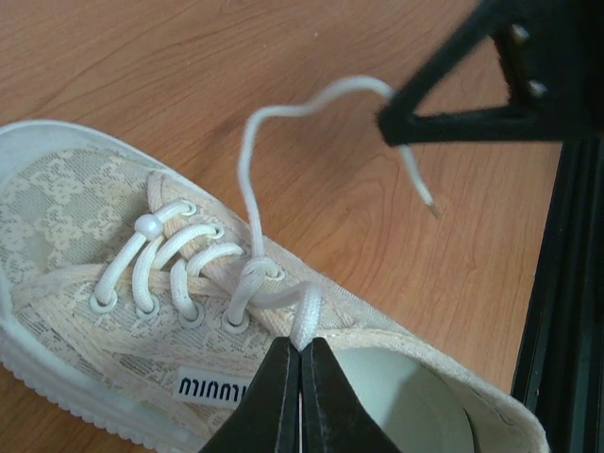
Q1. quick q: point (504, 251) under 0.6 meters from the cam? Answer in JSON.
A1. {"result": true}

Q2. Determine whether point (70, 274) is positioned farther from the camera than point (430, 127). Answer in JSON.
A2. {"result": false}

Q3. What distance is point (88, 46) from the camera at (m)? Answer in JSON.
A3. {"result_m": 0.238}

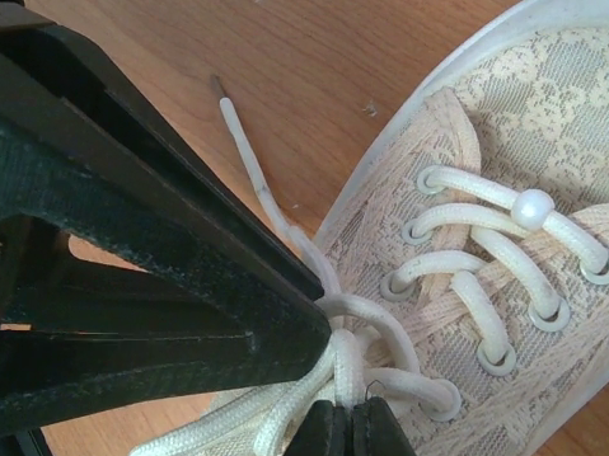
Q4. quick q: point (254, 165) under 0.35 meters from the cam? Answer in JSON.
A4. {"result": true}

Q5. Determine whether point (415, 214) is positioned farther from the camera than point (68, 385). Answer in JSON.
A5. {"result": true}

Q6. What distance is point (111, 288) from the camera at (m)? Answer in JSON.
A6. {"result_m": 0.120}

